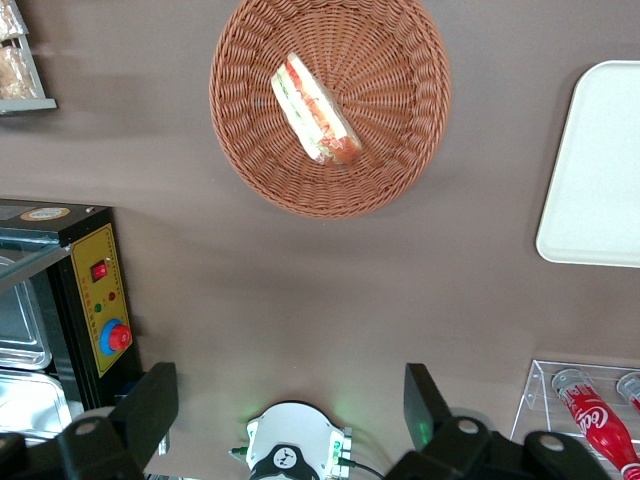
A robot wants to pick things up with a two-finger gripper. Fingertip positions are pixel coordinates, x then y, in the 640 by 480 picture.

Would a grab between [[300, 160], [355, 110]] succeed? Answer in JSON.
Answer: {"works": true}

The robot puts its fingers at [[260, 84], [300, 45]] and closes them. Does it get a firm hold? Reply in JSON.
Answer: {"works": false, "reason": "slips"}

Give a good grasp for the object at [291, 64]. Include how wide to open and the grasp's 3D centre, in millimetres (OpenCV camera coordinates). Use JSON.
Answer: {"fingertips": [[293, 152], [348, 101]], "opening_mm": 84, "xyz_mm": [-3, -132, 437]}

